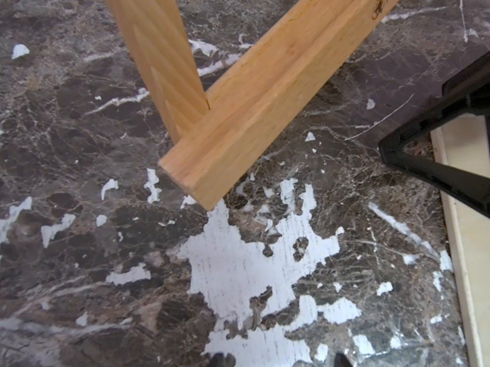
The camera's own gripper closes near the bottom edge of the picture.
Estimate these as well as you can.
How far forward, along the gripper's axis, is the bare wooden easel from the tips of the jaws, in metres?
=> Close to 0.061 m.
You're looking through the wrist camera. How would you move to aim straight at the bare wooden easel, in metres?
=> Needs 0.025 m to the left and 0.069 m up to point at the bare wooden easel.
